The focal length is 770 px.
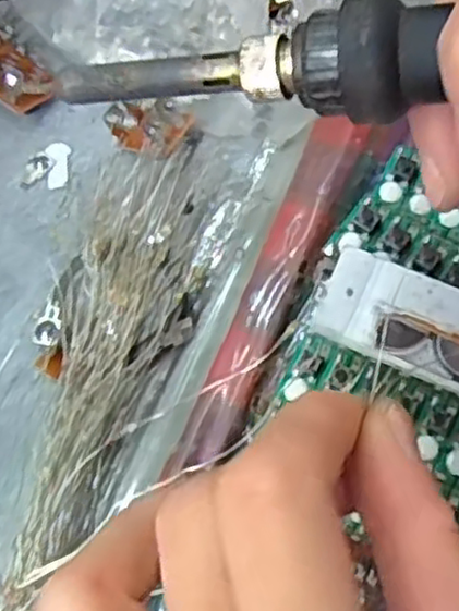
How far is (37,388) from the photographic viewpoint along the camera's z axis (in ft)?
0.792

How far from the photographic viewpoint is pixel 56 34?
279mm

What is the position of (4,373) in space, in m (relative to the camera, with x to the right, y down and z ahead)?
(-0.067, 0.021, 0.245)

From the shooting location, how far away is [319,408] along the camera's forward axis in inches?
5.30

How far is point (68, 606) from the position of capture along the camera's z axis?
124mm

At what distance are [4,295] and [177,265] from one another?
0.057m

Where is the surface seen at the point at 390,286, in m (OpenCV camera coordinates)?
(0.041, -0.004, 0.190)

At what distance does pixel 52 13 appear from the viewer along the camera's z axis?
28.0cm

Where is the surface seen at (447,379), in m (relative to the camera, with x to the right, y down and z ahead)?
(0.054, 0.018, 0.185)

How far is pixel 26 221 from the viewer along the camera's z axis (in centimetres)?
26.1

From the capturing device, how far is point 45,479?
21.4 cm

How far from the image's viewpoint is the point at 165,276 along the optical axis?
0.773 feet

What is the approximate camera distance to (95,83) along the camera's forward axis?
0.168 m
